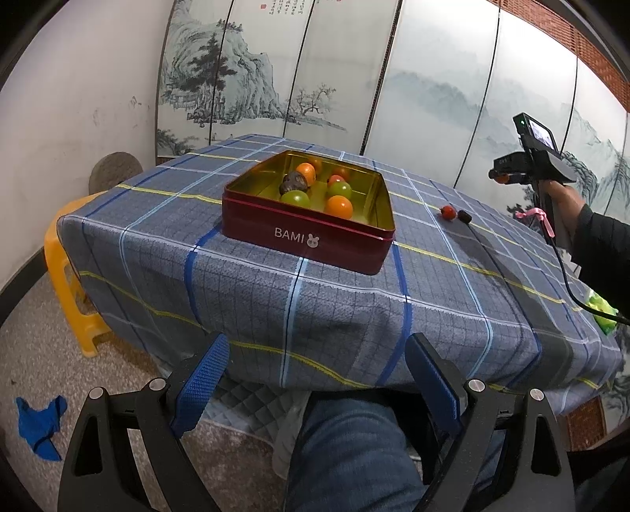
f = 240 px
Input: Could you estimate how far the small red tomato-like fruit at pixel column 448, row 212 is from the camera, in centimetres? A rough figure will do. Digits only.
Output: 43
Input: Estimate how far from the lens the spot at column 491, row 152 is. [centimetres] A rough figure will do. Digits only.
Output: 86
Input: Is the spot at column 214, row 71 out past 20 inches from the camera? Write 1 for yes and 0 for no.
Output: 1
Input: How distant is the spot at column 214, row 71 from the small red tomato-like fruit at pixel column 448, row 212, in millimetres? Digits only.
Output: 1527
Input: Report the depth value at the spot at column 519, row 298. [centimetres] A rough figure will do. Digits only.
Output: 27
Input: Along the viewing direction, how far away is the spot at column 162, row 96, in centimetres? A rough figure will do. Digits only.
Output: 113
